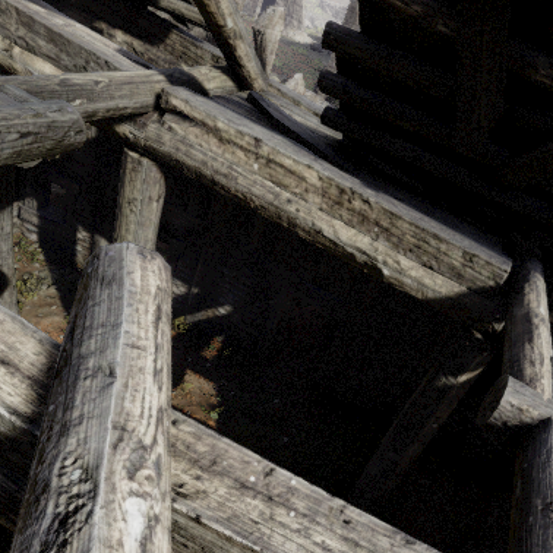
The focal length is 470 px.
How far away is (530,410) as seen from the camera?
9.48 ft

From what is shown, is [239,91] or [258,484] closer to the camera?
[258,484]

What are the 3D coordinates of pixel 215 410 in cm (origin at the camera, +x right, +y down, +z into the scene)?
(-109, 257, 884)

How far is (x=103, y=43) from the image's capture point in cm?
640

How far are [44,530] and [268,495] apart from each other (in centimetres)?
88

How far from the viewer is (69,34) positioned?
20.4 feet

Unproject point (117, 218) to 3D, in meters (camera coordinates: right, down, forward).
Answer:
(-2.05, -0.71, 6.89)

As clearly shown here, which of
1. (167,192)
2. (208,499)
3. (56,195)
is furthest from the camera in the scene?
(56,195)

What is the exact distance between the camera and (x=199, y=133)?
579 cm

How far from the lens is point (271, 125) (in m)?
6.46

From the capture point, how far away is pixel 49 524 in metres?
1.31

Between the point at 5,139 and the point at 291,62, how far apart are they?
39.7 metres

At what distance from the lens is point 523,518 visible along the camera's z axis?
7.36 ft

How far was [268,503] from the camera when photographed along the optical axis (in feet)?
6.14

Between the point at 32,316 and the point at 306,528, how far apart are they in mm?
9586

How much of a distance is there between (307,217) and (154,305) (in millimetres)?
3494

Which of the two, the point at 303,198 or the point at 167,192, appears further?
the point at 167,192

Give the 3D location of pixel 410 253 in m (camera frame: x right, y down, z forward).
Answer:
(1.53, -0.23, 5.16)

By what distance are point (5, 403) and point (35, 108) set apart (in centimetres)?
295

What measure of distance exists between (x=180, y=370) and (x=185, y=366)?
161mm

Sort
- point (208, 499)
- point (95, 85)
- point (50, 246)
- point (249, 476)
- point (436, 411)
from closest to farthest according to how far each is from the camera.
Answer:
point (208, 499) → point (249, 476) → point (95, 85) → point (436, 411) → point (50, 246)

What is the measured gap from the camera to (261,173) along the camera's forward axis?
5641 millimetres
